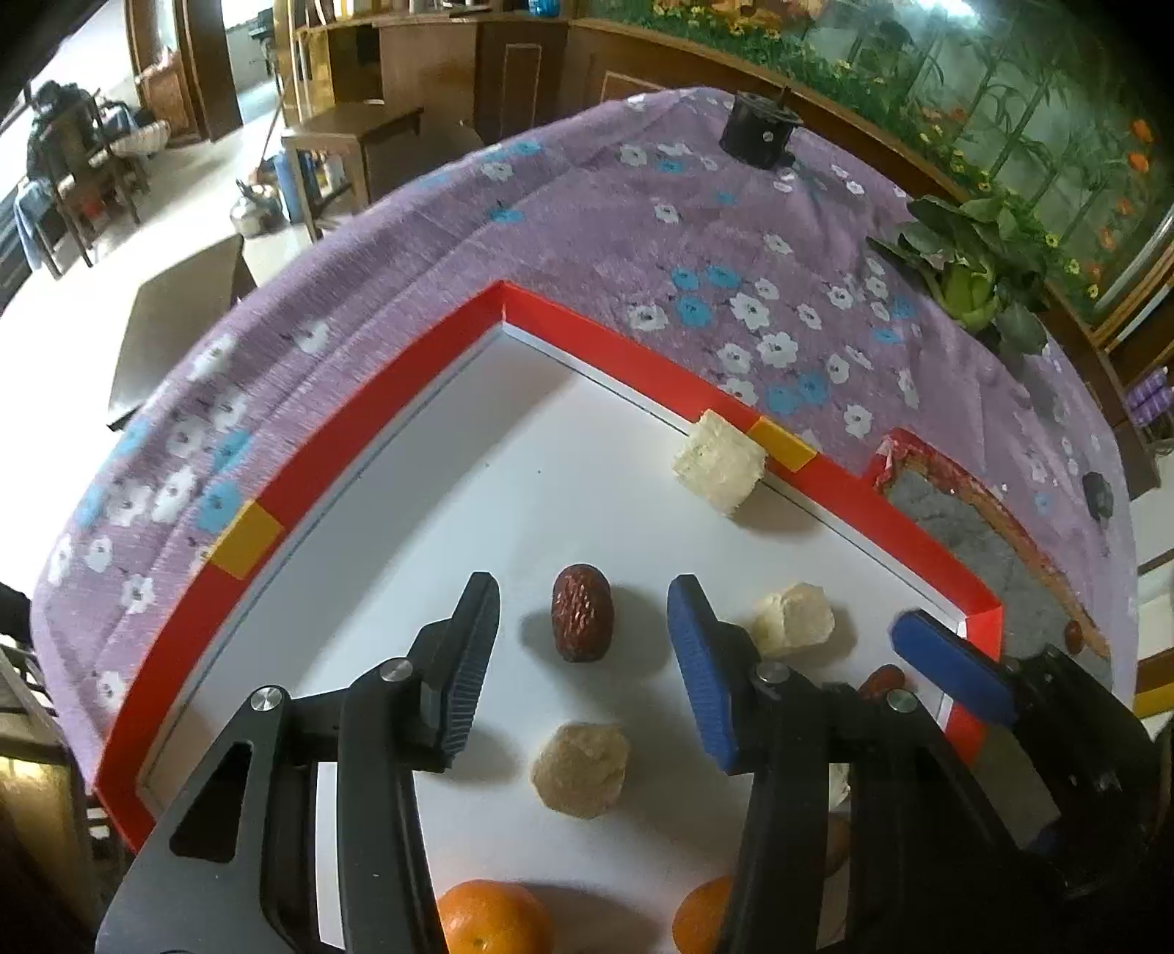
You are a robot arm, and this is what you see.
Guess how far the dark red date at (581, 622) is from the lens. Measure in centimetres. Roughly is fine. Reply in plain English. From where the picture was taken, the dark red date at (581, 622) is about 12 centimetres away.
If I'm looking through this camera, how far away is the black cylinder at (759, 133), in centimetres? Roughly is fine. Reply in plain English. The black cylinder at (759, 133) appears at a camera distance of 29 centimetres.
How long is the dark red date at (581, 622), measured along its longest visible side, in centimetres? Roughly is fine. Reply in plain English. The length of the dark red date at (581, 622) is about 3 centimetres.
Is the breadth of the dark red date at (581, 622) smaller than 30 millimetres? Yes
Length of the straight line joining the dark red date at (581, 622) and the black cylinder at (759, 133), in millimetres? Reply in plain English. Between the dark red date at (581, 622) and the black cylinder at (759, 133), the distance is 416 millimetres.
